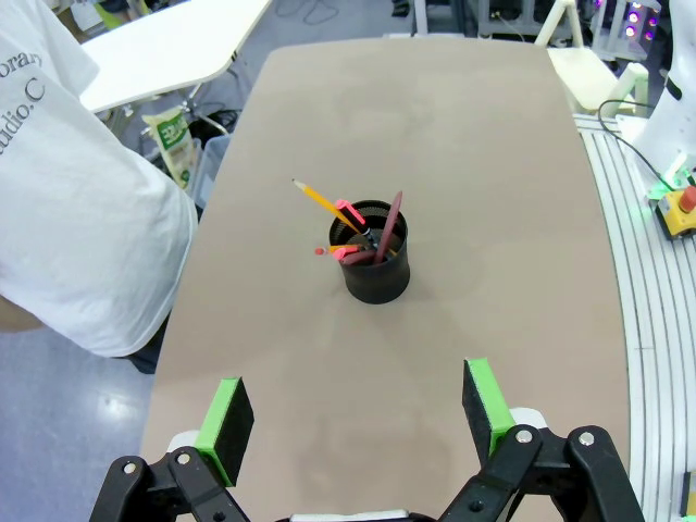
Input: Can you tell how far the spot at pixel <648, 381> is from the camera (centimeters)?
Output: Roughly 48.5 centimeters.
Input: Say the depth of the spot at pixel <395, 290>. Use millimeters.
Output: 465 millimeters or so.
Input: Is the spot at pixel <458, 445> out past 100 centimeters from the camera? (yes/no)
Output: no
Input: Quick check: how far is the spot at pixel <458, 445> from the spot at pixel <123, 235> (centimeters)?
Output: roughly 55.9 centimeters
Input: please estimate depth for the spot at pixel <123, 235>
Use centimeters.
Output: Roughly 55.1 centimeters.
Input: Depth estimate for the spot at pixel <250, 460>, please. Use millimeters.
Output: I'd say 415 millimeters.
